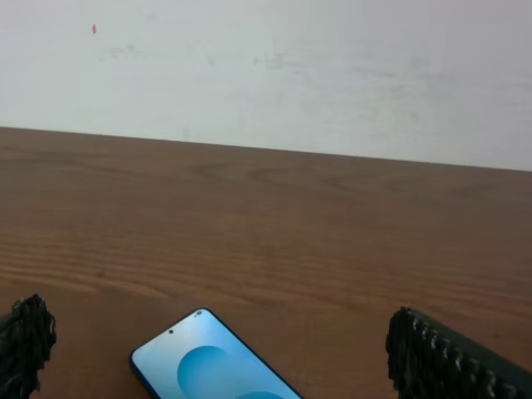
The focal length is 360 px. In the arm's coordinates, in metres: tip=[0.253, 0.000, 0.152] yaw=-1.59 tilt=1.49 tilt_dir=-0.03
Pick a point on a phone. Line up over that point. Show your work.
Phone: pixel (196, 364)
Going straight down, the gripper lands: below the picture
Offset right in the picture ≈ -0.004 m
Offset up in the picture ≈ 0.094 m
Picture right, in the arm's axes = (cos(yaw), sin(yaw)) = (cos(-1.59), sin(-1.59)) = (-0.019, -1.000)
Picture up, in the arm's axes = (-sin(yaw), cos(yaw)) = (1.000, -0.019)
Move = offset right × picture right + offset up × picture up = -0.004 × (-0.019, -1.000) + 0.094 × (1.000, -0.019) = (0.094, 0.002) m
Target = tip + move = (0.253, 0.000) + (0.094, 0.002) = (0.347, 0.002) m
Distance to move = √(0.094² + 0.002²) = 0.094 m
Lined up to begin with (within 0.02 m)? 0.094 ≥ 0.02, so no
